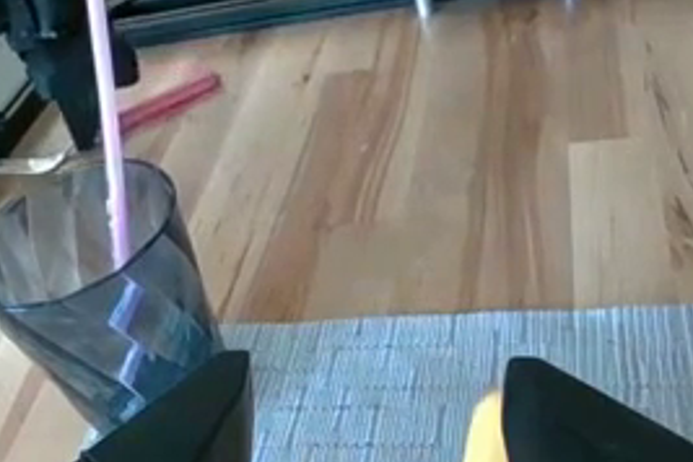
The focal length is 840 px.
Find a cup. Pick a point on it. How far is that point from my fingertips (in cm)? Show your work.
Where the fingertips would meet: at (394, 400), depth ≈ 11.0 cm
Cup: at (112, 325), depth ≈ 33.0 cm
Ahead = object depth - fingertip depth = 33.0 - 11.0 = 22.0 cm
Right of the fingertips ≈ -9.0 cm
Down from the fingertips ≈ 0.9 cm
Total distance = sqrt(ahead^2 + right^2 + down^2) = sqrt(22.0^2 + (-9.0)^2 + 0.9^2) = 23.8 cm
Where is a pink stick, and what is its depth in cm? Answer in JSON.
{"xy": [99, 14], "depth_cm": 36.6}
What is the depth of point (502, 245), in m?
0.46
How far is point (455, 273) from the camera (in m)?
0.46
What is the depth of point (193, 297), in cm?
37.1
